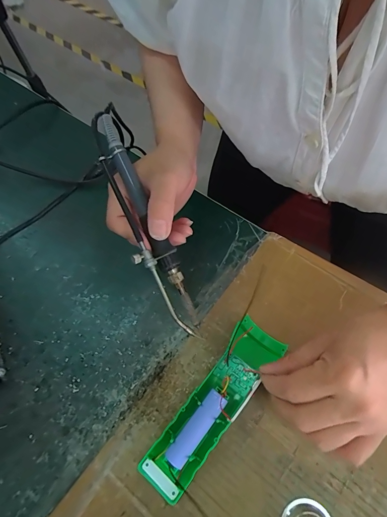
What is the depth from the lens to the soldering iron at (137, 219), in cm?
25.4
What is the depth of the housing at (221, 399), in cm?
26.5
